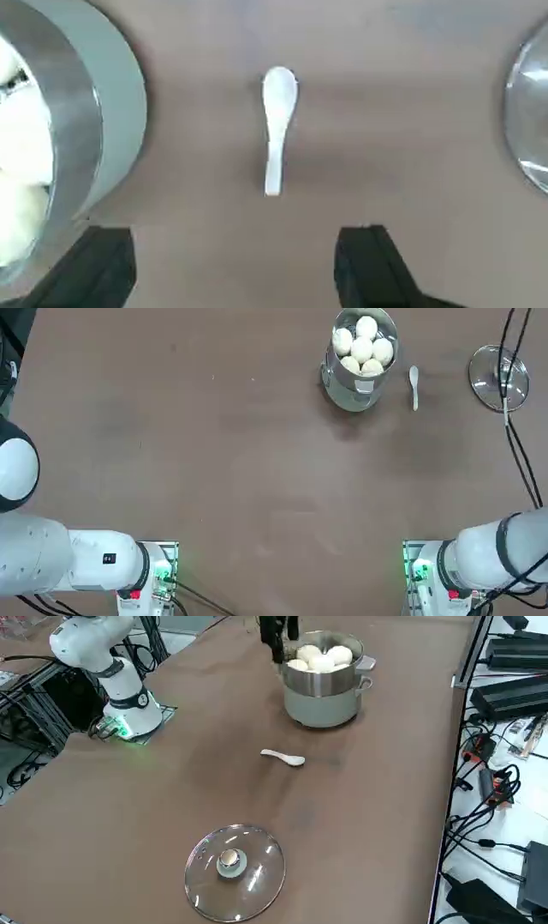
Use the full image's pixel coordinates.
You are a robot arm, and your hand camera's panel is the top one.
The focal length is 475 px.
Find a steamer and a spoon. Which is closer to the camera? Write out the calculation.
Steamer: at (106, 120), depth ≈ 39.3 cm
Spoon: at (277, 127), depth ≈ 51.0 cm
Depths: 39.3 < 51.0
Closer: steamer
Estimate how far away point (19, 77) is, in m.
0.392
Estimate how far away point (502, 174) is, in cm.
51.7
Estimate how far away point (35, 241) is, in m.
0.328
